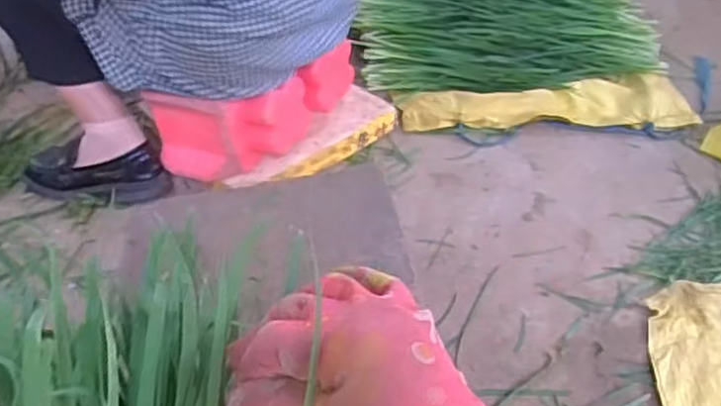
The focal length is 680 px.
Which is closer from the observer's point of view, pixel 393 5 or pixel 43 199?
pixel 43 199

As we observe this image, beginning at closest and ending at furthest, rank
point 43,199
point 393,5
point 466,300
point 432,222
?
point 466,300
point 432,222
point 43,199
point 393,5

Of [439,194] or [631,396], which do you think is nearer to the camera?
[631,396]

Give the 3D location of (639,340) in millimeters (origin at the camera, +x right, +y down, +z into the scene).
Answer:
(364, 179, 874)

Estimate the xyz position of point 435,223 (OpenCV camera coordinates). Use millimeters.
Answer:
(115, 31, 1035)

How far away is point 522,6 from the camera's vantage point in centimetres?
137.5

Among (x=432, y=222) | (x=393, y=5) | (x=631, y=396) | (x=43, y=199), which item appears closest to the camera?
(x=631, y=396)

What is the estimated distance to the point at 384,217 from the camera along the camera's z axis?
743 millimetres

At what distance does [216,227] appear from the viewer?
0.783 metres

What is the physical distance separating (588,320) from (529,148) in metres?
0.367

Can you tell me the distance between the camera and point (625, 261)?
0.981 metres

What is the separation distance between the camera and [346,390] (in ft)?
0.921

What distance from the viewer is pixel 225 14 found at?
91.1cm

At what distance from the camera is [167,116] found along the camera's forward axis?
107.4 centimetres

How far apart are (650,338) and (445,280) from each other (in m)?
0.278

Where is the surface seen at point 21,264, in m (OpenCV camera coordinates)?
(-0.495, 0.089, 1.049)

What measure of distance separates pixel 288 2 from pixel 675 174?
0.695m

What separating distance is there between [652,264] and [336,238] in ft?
1.667

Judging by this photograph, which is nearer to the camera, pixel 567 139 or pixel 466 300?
pixel 466 300

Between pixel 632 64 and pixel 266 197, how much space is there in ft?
3.010

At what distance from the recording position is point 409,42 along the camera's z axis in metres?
1.331

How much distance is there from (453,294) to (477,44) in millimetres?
594

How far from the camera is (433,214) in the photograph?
41.70 inches
